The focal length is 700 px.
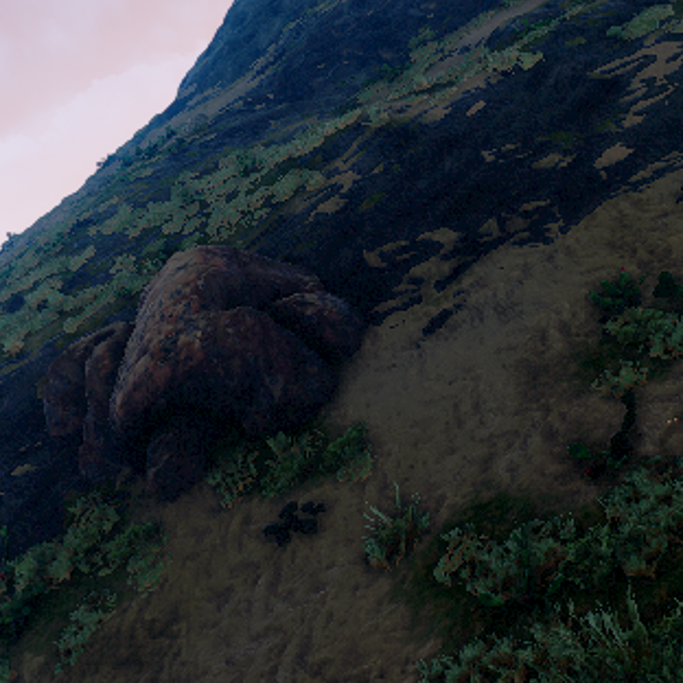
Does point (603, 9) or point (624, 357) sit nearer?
point (624, 357)

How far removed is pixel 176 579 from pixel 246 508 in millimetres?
1055

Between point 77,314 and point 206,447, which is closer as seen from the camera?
point 206,447

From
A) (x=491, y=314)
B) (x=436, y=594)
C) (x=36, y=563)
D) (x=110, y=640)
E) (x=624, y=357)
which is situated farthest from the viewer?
(x=36, y=563)

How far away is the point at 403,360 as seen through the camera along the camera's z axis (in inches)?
392

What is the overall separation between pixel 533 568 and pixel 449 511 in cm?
168

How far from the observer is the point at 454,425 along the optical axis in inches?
319

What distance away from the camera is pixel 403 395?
9.29m

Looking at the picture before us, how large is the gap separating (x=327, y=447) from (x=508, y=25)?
14.1 m

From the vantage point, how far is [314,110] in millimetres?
23513

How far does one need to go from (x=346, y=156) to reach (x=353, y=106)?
8107 mm

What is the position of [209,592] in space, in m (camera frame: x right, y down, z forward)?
(-1.40, 2.58, 8.30)

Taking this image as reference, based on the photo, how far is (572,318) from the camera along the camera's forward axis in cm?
853

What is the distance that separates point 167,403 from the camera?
1051 centimetres

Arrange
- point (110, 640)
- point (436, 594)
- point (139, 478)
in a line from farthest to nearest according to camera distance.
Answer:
point (139, 478) > point (110, 640) > point (436, 594)

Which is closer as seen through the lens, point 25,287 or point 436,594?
point 436,594

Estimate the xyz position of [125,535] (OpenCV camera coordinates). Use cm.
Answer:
(-282, 243, 1010)

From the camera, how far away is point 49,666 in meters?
8.98

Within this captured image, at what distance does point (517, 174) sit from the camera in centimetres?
1202

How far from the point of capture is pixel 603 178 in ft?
36.2

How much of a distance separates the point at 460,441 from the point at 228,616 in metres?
2.89

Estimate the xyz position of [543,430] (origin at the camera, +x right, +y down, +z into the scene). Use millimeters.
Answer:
(1980, 810, 7040)

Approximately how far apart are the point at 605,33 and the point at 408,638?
1368 centimetres
